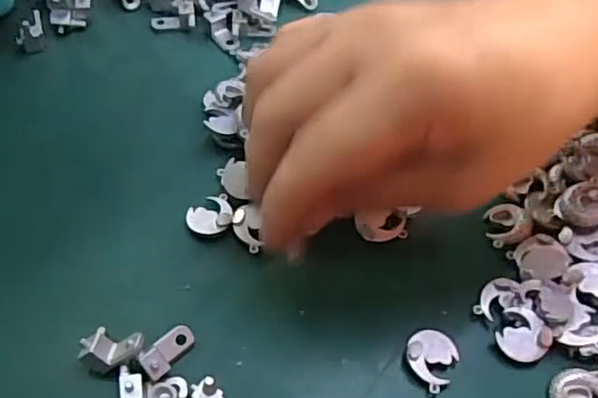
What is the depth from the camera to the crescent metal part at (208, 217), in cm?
26.5
